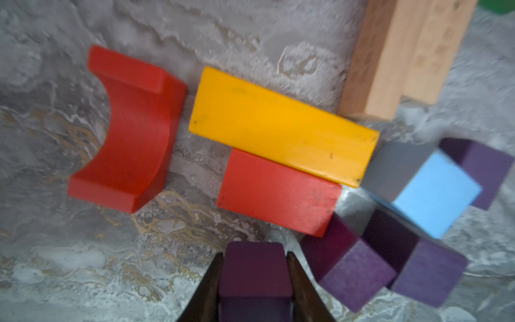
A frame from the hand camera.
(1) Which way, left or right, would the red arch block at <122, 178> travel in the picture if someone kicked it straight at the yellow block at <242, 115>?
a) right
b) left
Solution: a
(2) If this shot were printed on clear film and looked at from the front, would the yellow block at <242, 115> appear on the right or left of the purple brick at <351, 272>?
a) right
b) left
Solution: b
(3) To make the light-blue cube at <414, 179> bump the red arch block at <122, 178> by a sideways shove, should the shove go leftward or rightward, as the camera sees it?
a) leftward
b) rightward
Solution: a
